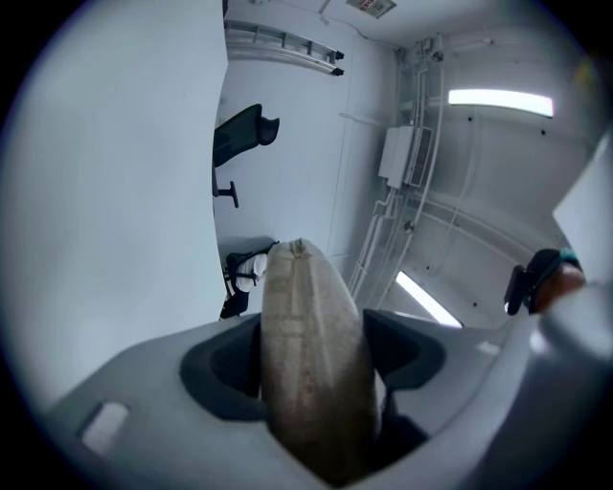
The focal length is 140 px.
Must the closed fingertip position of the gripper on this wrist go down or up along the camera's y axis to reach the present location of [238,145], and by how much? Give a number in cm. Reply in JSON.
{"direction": "up", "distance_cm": 81.8}

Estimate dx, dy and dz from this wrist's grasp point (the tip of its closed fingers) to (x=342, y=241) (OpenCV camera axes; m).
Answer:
(0.555, -0.068, 2.690)

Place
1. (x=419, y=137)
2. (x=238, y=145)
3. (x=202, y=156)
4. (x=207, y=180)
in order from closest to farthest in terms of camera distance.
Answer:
(x=202, y=156) → (x=207, y=180) → (x=238, y=145) → (x=419, y=137)

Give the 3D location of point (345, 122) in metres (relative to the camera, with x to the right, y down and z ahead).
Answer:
(0.464, -1.781, 1.744)

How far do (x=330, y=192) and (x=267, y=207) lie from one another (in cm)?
101.3

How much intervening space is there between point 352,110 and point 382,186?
134.4 centimetres

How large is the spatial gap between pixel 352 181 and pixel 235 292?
2506 millimetres

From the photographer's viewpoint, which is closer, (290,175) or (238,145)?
(238,145)

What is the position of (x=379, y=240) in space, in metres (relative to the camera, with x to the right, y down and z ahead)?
(1.317, -0.033, 2.739)

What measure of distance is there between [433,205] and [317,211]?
6.250ft

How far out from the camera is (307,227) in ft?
7.86

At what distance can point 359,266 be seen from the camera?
2707 mm

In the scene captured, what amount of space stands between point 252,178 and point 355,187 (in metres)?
1.65

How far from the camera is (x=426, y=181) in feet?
5.47

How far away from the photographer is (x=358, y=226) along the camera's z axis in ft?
9.09

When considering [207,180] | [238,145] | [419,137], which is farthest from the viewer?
[419,137]

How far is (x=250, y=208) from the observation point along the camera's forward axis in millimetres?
1926

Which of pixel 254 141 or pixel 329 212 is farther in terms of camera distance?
pixel 329 212

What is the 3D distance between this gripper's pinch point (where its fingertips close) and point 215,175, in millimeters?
848

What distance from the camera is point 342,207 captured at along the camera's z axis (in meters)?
2.44

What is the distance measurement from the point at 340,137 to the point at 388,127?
100.5 cm

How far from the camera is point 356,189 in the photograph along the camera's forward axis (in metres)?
2.37

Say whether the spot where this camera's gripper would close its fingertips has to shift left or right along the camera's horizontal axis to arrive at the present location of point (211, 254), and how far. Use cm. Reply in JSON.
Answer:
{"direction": "left", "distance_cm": 28.4}

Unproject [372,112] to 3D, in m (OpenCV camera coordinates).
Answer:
(0.932, -2.087, 1.751)

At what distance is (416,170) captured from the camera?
1605 mm

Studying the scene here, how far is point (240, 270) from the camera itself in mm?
1783
